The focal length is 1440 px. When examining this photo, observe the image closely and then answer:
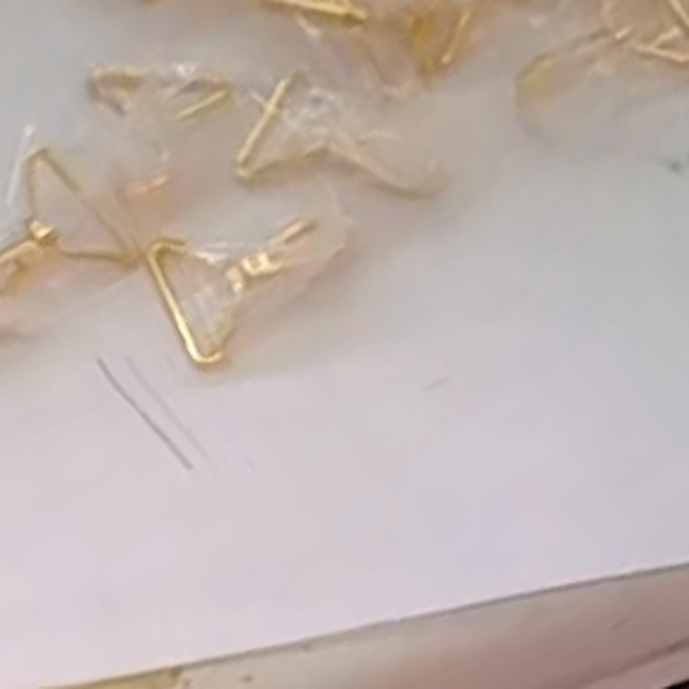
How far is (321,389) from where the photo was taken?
45.4 cm

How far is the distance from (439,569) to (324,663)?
0.189 feet

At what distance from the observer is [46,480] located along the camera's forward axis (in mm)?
435

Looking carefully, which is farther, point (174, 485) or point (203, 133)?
point (203, 133)

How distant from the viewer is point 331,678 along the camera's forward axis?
1.367 feet

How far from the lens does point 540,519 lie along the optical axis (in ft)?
1.53

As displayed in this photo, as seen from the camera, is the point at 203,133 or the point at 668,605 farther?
the point at 203,133

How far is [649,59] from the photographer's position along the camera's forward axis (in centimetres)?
49.8

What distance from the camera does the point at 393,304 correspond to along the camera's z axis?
0.47m

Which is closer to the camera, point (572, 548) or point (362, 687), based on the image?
point (362, 687)

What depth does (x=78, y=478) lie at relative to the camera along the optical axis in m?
0.43

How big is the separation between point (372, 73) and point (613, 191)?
88mm

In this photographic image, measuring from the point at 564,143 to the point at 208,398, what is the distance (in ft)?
0.47

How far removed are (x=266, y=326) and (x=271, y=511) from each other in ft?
0.19

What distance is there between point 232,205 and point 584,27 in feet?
0.42

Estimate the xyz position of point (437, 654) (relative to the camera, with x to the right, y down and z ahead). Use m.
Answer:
(0.028, 0.092, 0.425)

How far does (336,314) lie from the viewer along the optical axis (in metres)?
0.46

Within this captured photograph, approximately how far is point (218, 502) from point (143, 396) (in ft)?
0.14

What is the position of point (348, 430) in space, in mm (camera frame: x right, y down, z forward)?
(1, 27, 455)

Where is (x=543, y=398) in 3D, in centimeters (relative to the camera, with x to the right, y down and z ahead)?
(6.4, 1.8, 47.3)

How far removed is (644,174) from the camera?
0.49 m
